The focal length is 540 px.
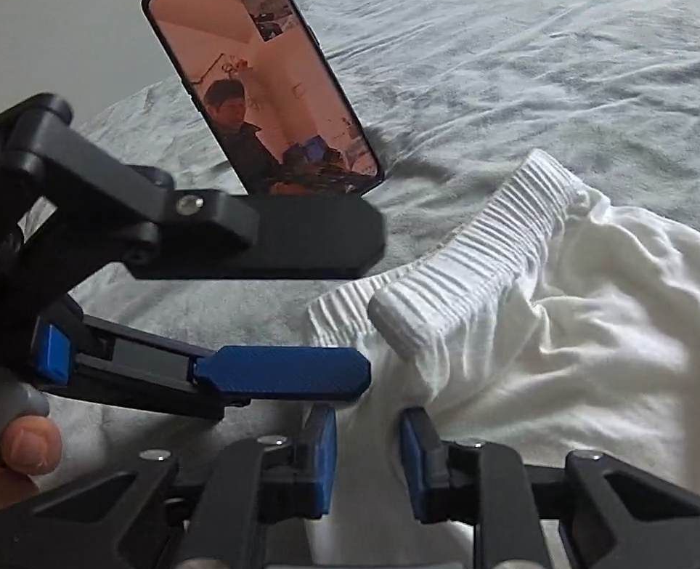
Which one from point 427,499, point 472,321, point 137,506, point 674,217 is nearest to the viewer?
point 137,506

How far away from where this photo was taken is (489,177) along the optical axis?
0.251m

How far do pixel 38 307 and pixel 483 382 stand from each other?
0.381 ft

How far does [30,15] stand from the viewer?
108.4cm

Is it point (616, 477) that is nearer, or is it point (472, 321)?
point (616, 477)

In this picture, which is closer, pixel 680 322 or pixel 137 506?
pixel 137 506

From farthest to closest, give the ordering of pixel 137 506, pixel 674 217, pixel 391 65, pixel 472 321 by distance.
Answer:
pixel 391 65, pixel 674 217, pixel 472 321, pixel 137 506

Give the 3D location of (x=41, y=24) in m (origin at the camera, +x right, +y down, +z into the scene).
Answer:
(-0.800, -0.670, 1.111)

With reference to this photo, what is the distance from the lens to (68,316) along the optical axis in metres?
0.145

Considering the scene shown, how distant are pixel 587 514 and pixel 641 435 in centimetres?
7.6

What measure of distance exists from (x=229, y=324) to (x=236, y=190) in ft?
0.512

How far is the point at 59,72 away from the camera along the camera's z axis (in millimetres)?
1196

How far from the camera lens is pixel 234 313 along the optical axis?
0.261 meters

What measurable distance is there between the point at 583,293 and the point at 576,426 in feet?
0.161

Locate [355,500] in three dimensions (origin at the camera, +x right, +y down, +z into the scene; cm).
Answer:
(0.1, 5.7, 13.5)

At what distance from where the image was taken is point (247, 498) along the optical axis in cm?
7.5

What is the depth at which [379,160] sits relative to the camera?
315 mm

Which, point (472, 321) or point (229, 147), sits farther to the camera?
point (229, 147)

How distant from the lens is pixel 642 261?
0.162 meters

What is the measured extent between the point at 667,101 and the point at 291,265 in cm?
24.9

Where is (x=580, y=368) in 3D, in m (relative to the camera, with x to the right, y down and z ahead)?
(0.067, 0.024, 0.146)

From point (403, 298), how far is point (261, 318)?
126 millimetres

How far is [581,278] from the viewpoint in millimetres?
172
